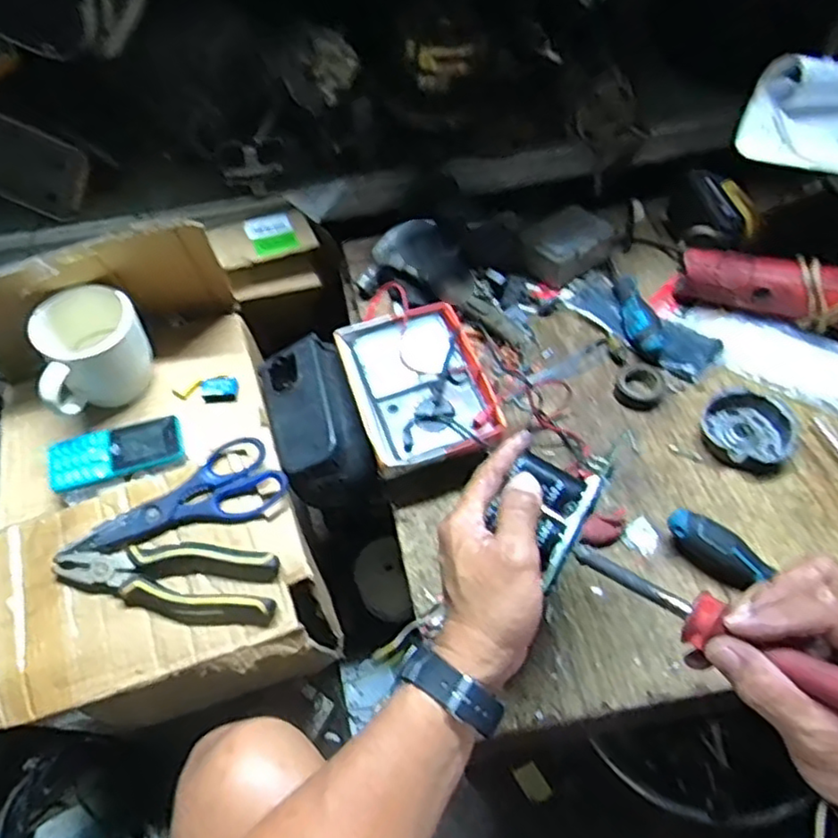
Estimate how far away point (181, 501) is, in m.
0.597
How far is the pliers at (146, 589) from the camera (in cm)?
58.4
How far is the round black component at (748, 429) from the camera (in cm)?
67.0
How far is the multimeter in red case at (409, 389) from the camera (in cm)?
67.5
